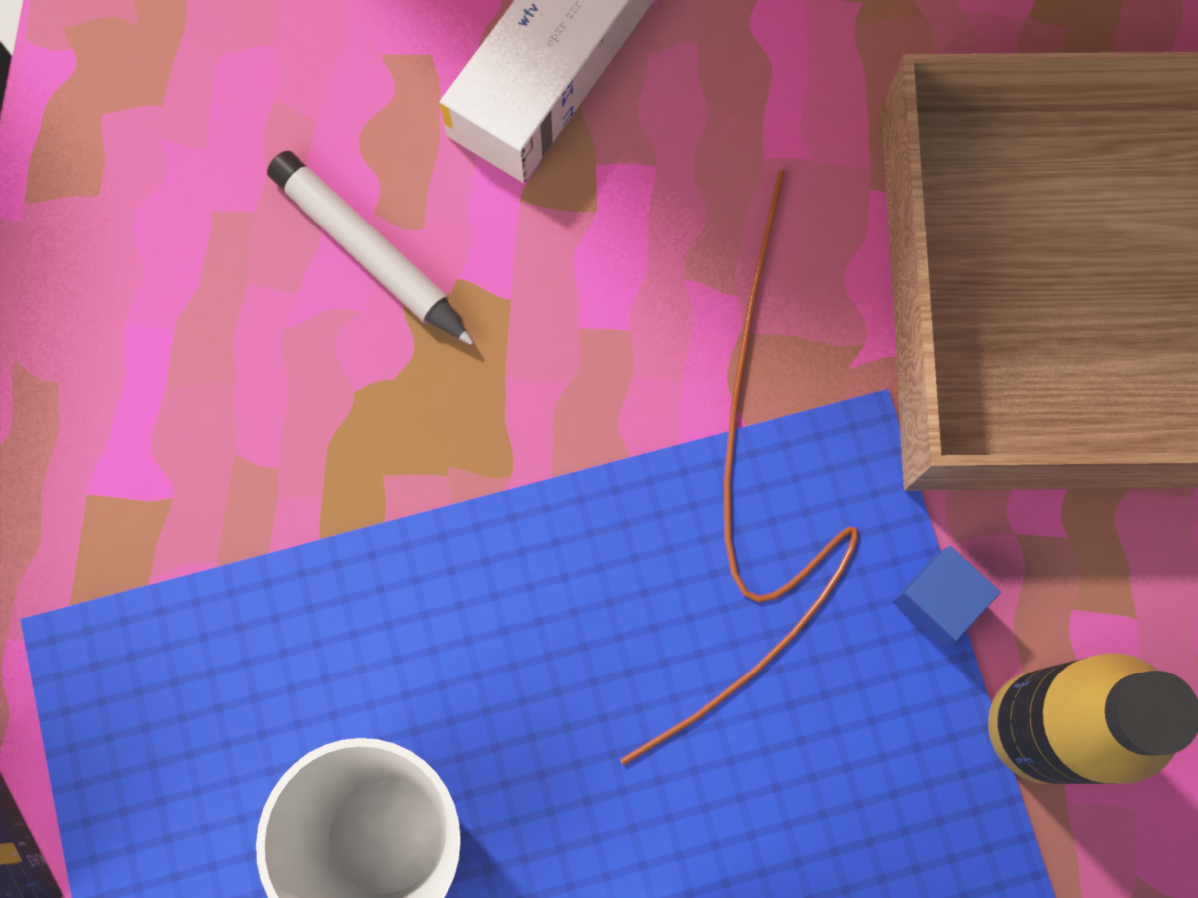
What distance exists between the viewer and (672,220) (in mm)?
701

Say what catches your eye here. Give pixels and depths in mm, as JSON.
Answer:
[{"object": "cup", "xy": [358, 826], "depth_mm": 629}]

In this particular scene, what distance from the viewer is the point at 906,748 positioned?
0.64m

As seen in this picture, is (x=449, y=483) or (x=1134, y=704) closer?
(x=1134, y=704)

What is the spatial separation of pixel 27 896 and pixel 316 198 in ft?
1.09

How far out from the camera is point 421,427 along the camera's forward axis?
676 millimetres

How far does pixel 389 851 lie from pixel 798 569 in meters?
0.22

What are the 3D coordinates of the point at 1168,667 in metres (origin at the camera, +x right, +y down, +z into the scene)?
(0.258, 0.099, 0.654)

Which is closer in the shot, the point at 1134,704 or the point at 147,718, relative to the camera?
the point at 1134,704

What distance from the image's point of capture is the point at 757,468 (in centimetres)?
67.1

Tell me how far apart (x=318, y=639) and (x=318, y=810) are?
8.0 cm

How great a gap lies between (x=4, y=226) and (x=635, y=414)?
1.042ft

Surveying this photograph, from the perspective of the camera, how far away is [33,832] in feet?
2.08

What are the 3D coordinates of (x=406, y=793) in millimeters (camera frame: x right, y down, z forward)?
(-84, 151, 633)

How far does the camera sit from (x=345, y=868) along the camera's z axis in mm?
625

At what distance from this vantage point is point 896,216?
0.68 meters

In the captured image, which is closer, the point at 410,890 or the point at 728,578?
the point at 410,890

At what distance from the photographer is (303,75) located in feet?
2.35
